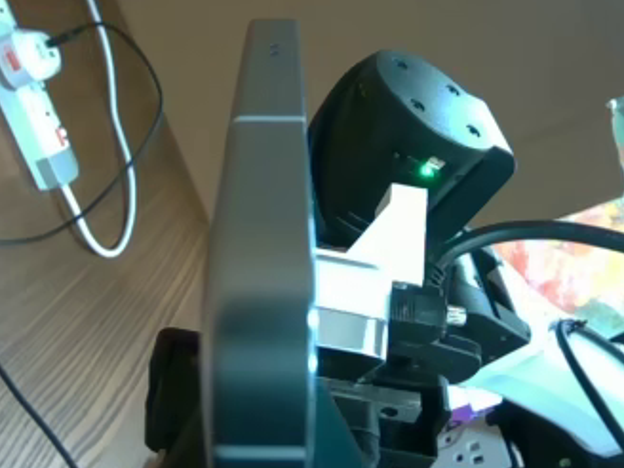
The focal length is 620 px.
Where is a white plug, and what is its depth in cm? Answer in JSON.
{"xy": [27, 59], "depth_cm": 55.7}
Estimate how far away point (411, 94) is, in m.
0.220
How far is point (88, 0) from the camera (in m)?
0.841
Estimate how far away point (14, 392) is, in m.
0.486
